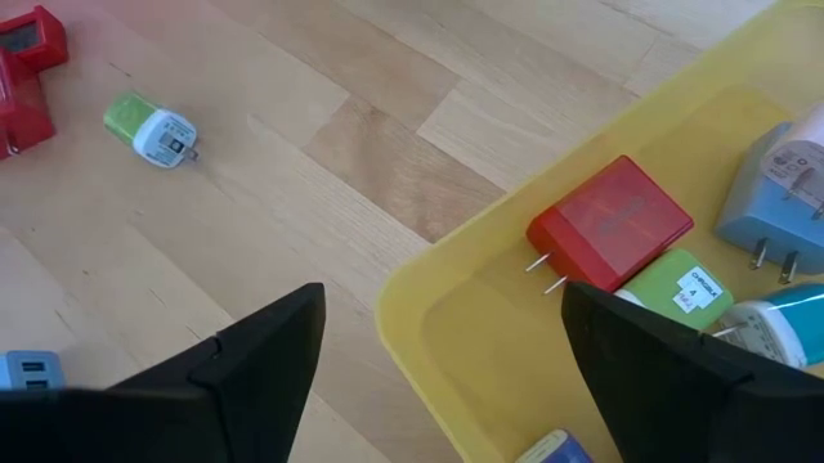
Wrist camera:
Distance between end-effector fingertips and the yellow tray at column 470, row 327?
Around 4.0 in.
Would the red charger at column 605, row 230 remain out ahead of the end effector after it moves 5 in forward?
No.
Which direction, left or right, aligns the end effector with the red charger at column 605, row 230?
Right.
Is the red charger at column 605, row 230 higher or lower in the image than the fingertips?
Higher.
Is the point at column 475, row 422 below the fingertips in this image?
Yes.
